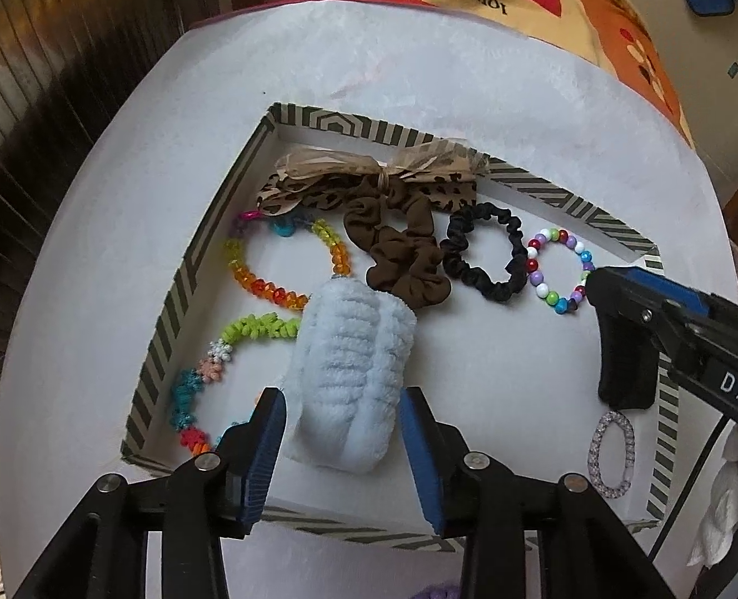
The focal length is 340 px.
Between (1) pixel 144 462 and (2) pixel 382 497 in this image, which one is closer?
(1) pixel 144 462

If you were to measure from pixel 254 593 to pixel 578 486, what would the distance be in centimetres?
16.5

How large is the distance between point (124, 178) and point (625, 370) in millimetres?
376

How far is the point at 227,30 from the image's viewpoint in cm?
24.6

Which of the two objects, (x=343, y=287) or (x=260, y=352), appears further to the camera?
(x=260, y=352)

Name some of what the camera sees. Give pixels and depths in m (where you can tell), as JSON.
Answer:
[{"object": "round-bead bracelet", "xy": [561, 270]}, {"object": "flower bracelet", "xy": [216, 364]}, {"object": "glittery hair tie", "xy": [611, 453]}, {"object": "leopard bow", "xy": [319, 190], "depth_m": 0.185}, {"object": "fluffy pale blue scrunchie", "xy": [349, 370], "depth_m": 0.134}, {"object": "orange bead bracelet", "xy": [264, 287]}]

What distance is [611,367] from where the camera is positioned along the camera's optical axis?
18.9cm

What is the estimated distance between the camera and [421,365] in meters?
0.18

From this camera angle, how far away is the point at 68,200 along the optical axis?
176 mm

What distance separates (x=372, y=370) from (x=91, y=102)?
1.411 feet

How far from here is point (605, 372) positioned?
0.633 feet

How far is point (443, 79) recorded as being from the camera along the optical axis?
25.4cm

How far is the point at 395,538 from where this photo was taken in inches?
4.79

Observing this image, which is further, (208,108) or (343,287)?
(208,108)

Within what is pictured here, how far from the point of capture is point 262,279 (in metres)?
0.18

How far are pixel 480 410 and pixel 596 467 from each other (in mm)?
102

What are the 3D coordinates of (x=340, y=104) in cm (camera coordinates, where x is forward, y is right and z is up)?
(24.7, -2.0, 16.1)

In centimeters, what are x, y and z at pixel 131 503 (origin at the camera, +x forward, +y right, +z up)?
(5.8, -5.8, -5.1)
